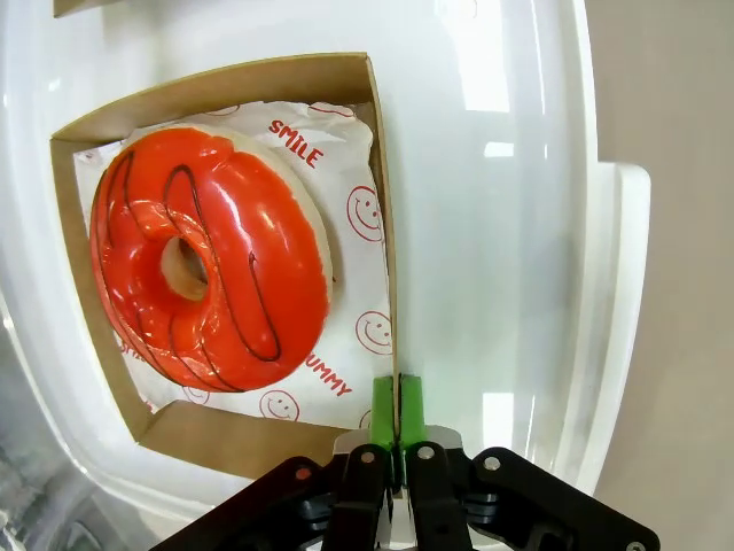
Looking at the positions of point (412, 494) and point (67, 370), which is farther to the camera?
point (67, 370)

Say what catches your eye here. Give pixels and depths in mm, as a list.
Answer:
- cardboard holder [219, 96]: 117 mm
- red-glazed donut [247, 230]: 113 mm

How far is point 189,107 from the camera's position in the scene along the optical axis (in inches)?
4.81

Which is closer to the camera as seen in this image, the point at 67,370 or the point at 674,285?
the point at 674,285

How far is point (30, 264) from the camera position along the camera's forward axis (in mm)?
190

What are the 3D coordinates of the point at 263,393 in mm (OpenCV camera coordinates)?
(-45, 48, 171)

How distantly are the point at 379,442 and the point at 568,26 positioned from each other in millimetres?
141

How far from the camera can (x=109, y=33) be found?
0.442 ft

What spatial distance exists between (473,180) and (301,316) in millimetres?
68

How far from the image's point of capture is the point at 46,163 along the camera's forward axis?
0.17 m

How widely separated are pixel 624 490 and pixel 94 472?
0.32 metres

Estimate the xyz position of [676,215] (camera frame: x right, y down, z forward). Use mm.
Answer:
(110, -24, 118)

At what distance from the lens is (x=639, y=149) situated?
0.375 ft

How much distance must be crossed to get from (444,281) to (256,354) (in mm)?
67

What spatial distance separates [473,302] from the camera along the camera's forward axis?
140mm

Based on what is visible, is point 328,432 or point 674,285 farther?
point 328,432

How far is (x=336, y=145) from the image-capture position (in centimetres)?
12.2

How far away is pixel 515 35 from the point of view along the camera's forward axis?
0.349 ft
